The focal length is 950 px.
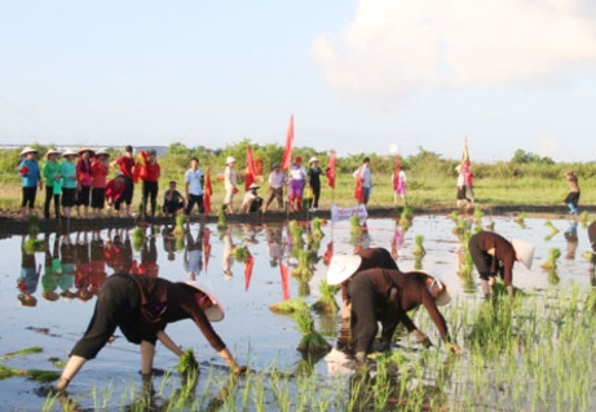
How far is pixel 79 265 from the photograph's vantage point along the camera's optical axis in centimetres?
1239

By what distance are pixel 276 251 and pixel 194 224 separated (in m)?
5.14

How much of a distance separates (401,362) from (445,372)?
34 cm

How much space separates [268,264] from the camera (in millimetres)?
13237

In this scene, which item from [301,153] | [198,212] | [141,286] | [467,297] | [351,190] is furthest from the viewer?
[301,153]

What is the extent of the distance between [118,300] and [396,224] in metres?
15.4

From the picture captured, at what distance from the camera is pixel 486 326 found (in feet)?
26.5

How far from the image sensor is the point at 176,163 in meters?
42.1

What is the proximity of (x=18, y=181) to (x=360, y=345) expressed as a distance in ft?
78.2

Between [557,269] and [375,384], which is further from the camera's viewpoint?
[557,269]

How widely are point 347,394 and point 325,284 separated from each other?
3.21 meters

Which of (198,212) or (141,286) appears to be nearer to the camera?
(141,286)

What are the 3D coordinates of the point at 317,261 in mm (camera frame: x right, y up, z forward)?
(279, -795, 13589)

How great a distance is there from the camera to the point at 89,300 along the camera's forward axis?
992 centimetres

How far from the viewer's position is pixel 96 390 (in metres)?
6.20

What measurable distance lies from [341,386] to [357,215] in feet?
34.9

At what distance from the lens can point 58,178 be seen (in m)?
16.1

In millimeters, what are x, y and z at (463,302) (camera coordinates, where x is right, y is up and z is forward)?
(1578, -926, 8993)

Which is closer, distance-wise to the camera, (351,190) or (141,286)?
(141,286)

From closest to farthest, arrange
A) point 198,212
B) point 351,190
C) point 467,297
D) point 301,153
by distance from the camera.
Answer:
point 467,297 → point 198,212 → point 351,190 → point 301,153

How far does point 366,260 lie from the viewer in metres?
7.60

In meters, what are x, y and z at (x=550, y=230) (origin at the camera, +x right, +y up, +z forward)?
(5.50, -0.54, 20.44)

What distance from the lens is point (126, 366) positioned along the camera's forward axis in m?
6.97
